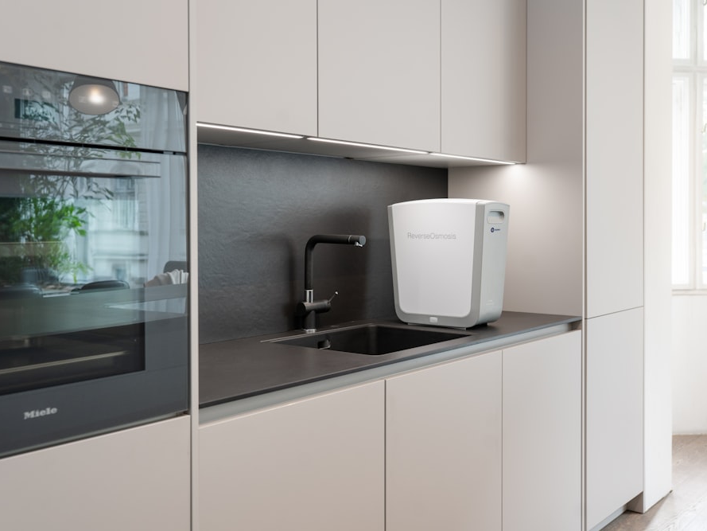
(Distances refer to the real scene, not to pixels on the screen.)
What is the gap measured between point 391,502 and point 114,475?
871mm

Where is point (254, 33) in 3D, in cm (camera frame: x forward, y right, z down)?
(177, -24, -57)

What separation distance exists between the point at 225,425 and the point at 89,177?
55 centimetres

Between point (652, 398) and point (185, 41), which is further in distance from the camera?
point (652, 398)

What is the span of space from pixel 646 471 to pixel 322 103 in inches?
93.4

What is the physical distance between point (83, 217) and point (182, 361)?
0.32 meters

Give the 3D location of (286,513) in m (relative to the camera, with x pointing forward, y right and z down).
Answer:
(1.54, -0.14, 0.53)

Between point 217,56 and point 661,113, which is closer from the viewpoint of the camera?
point 217,56

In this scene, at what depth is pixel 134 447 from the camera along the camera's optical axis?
1201mm

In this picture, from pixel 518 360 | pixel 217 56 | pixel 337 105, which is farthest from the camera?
pixel 518 360

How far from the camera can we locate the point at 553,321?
2664mm

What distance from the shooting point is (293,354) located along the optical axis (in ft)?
6.22

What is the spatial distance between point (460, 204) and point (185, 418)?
139cm

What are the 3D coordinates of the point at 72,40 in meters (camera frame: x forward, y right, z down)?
(1.11, -0.44, -0.35)

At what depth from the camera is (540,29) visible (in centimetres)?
287

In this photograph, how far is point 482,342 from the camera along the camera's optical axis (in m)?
2.23

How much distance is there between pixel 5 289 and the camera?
105 centimetres

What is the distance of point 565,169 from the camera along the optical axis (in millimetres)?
2825

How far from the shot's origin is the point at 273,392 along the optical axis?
5.02 feet

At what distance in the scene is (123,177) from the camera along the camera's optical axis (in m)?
1.20

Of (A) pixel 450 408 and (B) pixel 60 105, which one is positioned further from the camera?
(A) pixel 450 408

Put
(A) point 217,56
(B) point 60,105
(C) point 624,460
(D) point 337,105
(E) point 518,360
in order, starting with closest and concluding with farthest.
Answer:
(B) point 60,105
(A) point 217,56
(D) point 337,105
(E) point 518,360
(C) point 624,460

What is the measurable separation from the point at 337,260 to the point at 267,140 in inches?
26.0
